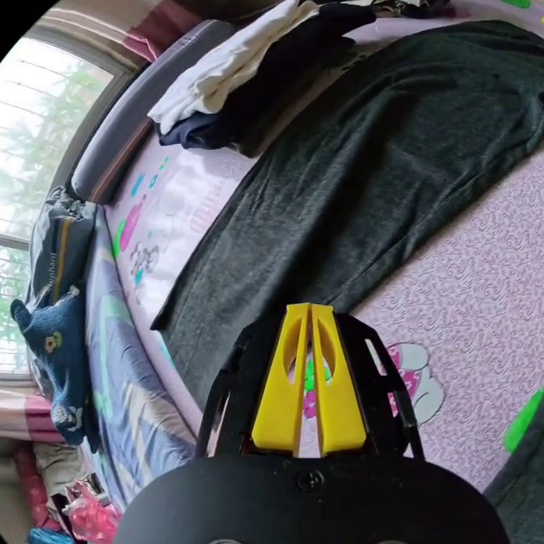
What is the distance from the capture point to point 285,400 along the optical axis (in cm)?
6.8

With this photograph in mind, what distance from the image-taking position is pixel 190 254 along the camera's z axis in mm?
341

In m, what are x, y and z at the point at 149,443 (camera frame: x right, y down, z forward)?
(-0.210, 0.250, 0.263)

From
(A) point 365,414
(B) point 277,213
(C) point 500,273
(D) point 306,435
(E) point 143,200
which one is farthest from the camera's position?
(E) point 143,200

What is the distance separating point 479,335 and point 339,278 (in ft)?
0.431

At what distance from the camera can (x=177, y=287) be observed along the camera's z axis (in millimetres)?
336

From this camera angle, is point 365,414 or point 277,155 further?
point 277,155

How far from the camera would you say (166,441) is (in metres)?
0.242

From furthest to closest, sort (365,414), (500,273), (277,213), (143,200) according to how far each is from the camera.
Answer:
1. (143,200)
2. (277,213)
3. (500,273)
4. (365,414)

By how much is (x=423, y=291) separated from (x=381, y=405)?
0.427ft

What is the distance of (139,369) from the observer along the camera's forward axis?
1.060 feet

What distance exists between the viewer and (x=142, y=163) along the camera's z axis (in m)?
0.666

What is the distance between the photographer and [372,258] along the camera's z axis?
18.5 centimetres

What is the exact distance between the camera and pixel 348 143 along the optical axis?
0.227 metres

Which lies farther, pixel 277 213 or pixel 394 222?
pixel 277 213

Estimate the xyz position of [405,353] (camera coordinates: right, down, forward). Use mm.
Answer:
(105, 63, 148)

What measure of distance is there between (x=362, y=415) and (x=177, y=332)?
12.41 inches

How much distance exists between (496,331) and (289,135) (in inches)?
12.60

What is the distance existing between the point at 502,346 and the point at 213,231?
348 millimetres

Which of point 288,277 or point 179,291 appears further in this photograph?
point 179,291

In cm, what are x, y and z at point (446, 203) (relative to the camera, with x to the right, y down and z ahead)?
(14.8, -6.9, 15.6)

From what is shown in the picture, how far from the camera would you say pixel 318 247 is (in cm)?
21.7

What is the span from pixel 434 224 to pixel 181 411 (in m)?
0.402
